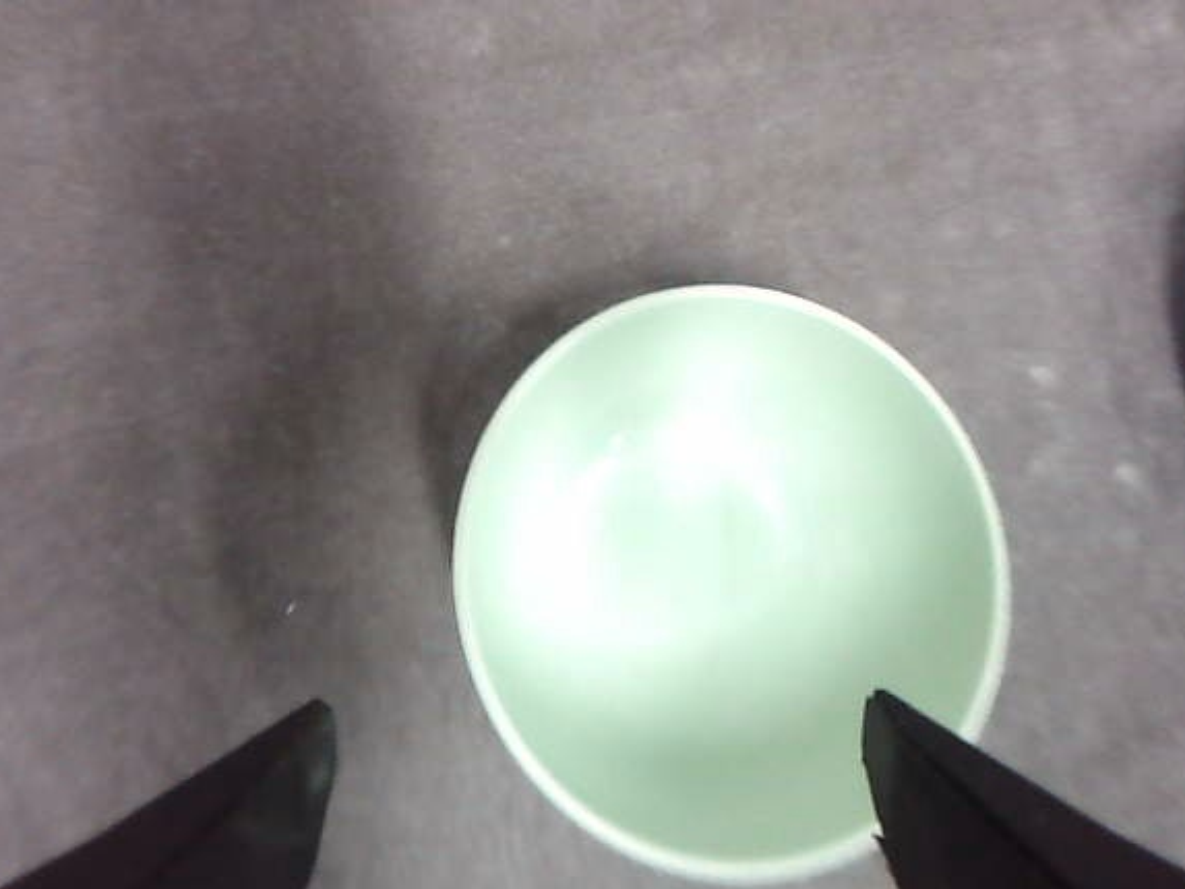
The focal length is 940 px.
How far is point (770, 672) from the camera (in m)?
0.264
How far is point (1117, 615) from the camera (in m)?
0.305
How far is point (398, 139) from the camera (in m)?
0.278
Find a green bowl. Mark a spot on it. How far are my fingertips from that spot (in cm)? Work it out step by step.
Where the fingertips would meet: at (610, 723), depth ≈ 12.3 cm
Green bowl: at (726, 528), depth ≈ 27.2 cm
Forward = object depth − fingertip depth = 27.2 − 12.3 = 14.9 cm
Right of the fingertips ≈ 3.5 cm
Down from the fingertips ≈ -2.1 cm
Total distance = √(forward² + right² + down²) = √(14.9² + 3.5² + (-2.1)²) = 15.4 cm
